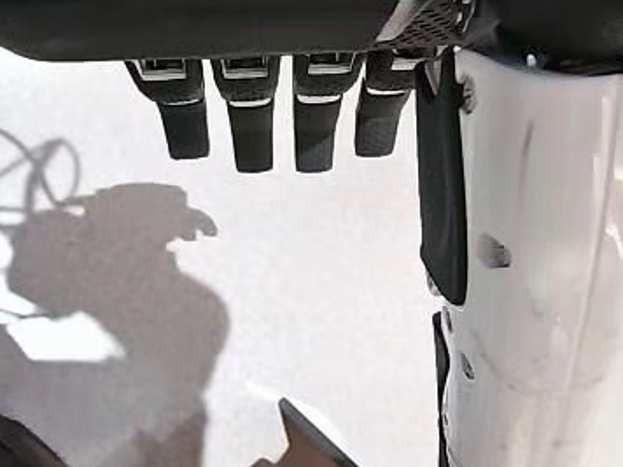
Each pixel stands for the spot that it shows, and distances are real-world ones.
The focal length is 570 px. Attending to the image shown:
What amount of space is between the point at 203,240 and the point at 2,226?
16.9 centimetres

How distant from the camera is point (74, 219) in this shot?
47.2cm

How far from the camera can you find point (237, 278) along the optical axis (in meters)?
0.530

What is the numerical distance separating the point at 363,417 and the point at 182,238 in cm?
25.1

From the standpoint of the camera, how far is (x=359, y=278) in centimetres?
58.8

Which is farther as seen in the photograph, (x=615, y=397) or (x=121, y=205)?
(x=615, y=397)

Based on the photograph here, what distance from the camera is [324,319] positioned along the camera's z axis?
56.5 centimetres

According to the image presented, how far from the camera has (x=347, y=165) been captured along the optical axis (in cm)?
59.9

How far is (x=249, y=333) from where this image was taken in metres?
0.529

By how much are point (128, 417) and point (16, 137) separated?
25.4 cm

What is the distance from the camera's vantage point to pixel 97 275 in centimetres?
47.4

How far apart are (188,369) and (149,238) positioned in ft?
0.398

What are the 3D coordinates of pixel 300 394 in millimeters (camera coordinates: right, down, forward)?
(-11, 153, 543)

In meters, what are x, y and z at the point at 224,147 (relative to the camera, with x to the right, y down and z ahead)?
(-0.084, -0.084, 0.540)

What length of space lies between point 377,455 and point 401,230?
231 millimetres

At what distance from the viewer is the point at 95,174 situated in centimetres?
48.4

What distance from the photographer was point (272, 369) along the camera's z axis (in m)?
0.534

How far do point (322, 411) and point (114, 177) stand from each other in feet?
0.968

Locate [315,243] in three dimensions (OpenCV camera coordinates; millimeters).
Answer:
(4, 10, 572)

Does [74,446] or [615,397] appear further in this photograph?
[615,397]
